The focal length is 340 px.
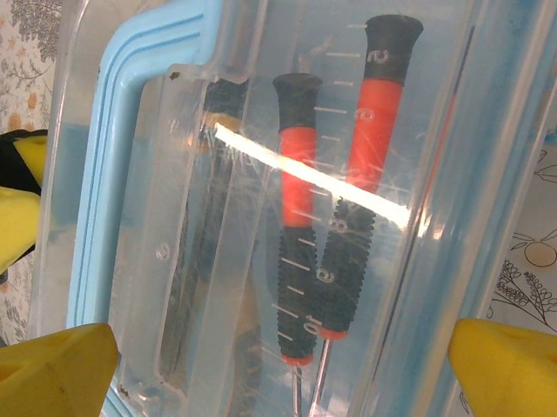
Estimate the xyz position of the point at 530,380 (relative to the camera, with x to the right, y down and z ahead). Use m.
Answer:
(0.049, 0.034, 0.066)

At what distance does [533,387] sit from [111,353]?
100 millimetres

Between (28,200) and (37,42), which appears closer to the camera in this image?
(28,200)

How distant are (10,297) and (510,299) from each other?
540 millimetres

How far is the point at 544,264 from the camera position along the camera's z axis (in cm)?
14.7

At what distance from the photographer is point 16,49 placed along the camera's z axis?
41.0 centimetres

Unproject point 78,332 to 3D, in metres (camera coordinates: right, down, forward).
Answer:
(-0.050, 0.031, 0.084)

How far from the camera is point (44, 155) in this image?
18.8 centimetres

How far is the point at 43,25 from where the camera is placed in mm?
375

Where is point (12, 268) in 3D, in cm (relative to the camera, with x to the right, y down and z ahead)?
(-34.3, 7.7, 42.9)

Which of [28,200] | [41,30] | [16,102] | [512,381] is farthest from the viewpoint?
[16,102]

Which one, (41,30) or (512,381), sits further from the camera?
(41,30)

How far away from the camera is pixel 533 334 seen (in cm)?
7.9

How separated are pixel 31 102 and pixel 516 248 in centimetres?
48.8

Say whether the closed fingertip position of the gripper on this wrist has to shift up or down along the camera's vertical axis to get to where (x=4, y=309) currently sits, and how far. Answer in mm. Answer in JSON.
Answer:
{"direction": "down", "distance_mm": 99}

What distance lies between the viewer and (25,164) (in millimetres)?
191

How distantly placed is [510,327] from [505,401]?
17mm

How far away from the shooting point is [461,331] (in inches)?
3.53

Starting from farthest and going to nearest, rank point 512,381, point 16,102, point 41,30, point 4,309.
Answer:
1. point 4,309
2. point 16,102
3. point 41,30
4. point 512,381

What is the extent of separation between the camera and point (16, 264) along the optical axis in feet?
1.393

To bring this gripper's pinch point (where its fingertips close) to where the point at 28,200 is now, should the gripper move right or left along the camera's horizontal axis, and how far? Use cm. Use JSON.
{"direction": "left", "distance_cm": 10.4}

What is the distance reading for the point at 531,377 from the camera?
2.61 inches

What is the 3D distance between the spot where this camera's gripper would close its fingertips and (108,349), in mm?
48

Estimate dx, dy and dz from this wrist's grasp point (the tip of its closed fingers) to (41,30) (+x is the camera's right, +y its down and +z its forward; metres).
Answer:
(-0.271, -0.235, 0.285)

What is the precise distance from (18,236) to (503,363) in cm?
17.1

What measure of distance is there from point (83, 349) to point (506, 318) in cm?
16.9

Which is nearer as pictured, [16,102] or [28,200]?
[28,200]
